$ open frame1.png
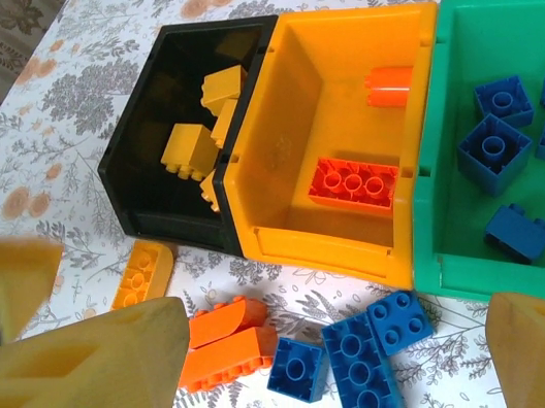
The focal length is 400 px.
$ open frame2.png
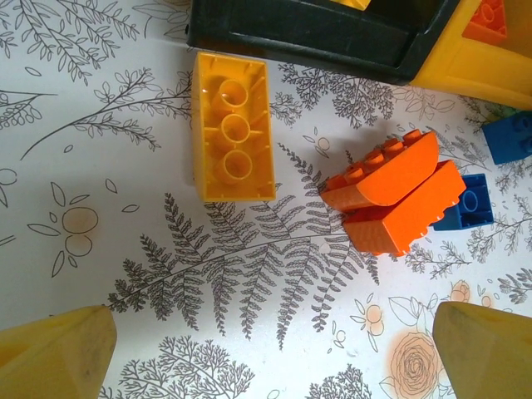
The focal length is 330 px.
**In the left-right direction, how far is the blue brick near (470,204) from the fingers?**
122 millimeters right

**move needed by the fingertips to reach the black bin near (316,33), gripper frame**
19 millimeters right, 76 millimeters up and 92 millimeters forward

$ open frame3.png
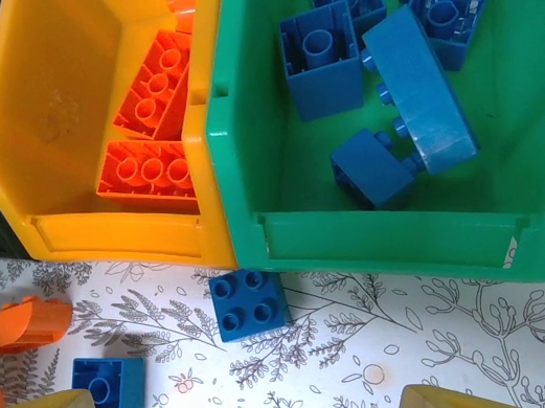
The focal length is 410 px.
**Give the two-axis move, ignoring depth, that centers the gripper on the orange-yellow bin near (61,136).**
102 millimeters left and 33 millimeters up

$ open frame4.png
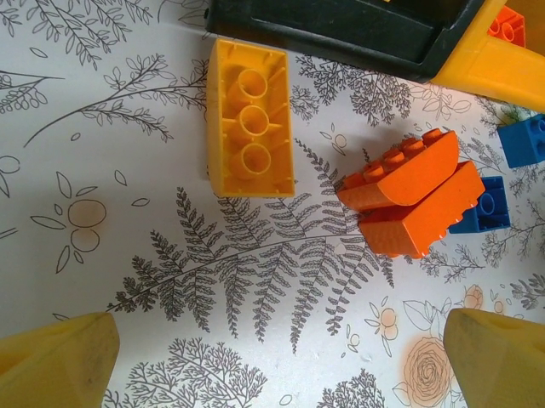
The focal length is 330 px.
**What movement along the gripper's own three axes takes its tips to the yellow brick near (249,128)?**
13 millimeters left, 39 millimeters up and 71 millimeters forward

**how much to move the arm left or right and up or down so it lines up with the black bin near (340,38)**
26 millimeters right and 74 millimeters up

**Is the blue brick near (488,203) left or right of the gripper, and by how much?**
126 millimeters right

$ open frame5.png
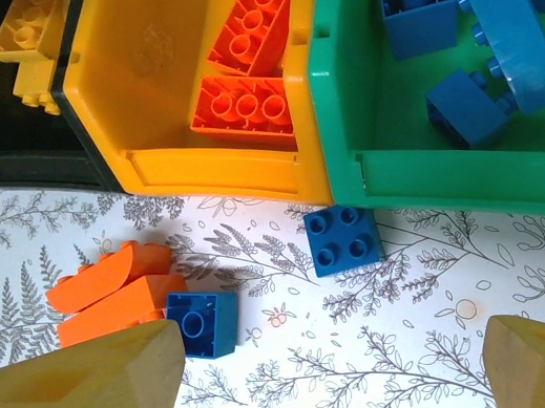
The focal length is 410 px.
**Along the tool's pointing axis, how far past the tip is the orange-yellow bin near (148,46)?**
165 millimeters

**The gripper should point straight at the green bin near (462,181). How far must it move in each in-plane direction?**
53 millimeters right and 2 millimeters up

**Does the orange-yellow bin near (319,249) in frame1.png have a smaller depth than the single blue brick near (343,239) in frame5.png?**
no

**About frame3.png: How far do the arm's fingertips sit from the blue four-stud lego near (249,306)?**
98 millimeters

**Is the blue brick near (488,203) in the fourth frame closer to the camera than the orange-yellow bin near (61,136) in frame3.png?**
yes

